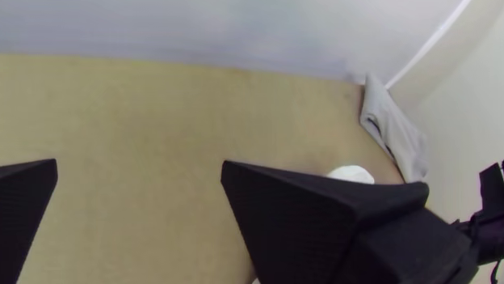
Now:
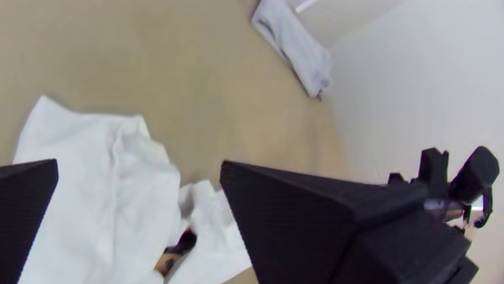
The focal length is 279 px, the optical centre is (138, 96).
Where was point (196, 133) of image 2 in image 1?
hidden
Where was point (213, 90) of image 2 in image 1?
hidden
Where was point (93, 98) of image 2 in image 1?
[220, 243]
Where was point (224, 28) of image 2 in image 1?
[338, 135]
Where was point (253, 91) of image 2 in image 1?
hidden
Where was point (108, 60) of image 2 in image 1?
hidden
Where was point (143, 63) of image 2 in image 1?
hidden
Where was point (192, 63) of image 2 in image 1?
hidden
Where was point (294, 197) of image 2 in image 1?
on the gripper
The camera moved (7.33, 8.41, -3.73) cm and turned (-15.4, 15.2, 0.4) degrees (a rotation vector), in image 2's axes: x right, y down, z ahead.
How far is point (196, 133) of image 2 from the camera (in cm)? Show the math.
Match in image 1: hidden, so can't triangulate
Depth by eye ≈ 42.6 cm
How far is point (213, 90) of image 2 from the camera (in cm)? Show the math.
Match in image 1: hidden, so can't triangulate
Depth by eye ≈ 47.3 cm
